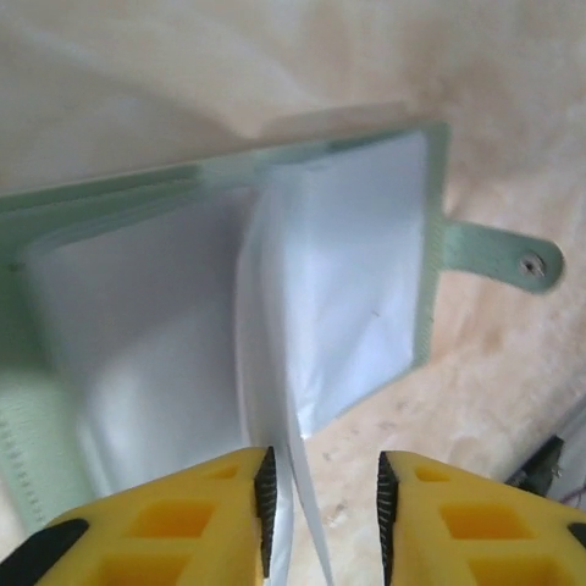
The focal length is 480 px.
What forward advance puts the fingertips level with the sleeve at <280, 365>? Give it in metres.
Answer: 0.052 metres.
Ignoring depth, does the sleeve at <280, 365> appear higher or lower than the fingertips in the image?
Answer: Higher.
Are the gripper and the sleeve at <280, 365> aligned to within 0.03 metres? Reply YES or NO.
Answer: YES.
